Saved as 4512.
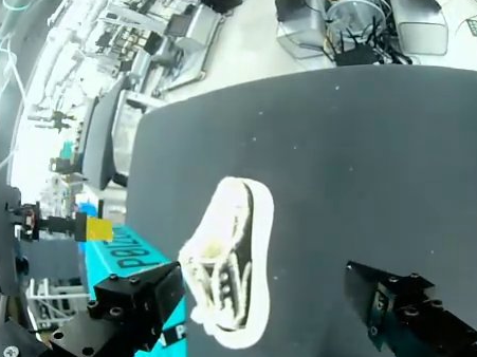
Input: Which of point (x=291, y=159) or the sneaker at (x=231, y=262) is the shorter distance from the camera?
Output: the sneaker at (x=231, y=262)
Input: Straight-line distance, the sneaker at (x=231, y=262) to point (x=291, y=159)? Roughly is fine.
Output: approx. 155mm
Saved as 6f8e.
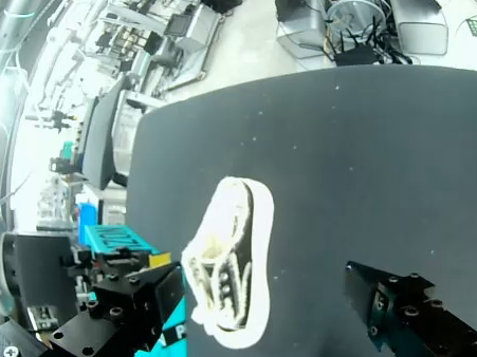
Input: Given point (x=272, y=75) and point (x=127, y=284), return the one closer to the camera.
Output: point (x=127, y=284)
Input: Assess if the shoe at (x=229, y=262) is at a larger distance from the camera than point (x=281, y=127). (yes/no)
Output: no
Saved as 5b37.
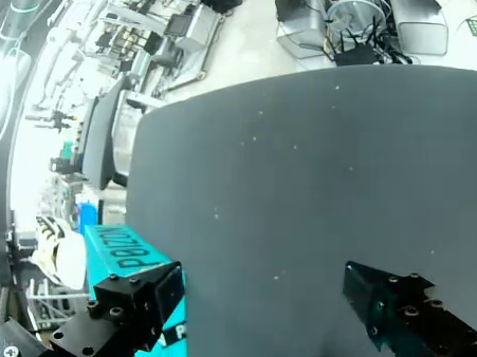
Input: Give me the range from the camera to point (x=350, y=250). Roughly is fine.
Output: approx. 223mm
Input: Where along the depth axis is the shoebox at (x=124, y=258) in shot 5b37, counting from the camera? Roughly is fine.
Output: approx. 423mm
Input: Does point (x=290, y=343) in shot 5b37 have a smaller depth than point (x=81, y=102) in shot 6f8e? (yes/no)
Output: yes
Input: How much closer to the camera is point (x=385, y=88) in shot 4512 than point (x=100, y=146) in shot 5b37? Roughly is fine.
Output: 1029mm
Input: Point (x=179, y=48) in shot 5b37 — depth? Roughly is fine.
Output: approx. 2055mm
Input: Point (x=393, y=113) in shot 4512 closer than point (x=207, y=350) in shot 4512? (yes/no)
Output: yes
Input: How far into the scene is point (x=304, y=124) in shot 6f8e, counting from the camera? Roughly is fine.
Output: approx. 285mm
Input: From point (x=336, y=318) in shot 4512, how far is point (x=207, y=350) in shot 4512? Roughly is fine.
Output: approx. 312mm
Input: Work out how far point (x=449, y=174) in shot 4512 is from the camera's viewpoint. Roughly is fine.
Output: approx. 155mm
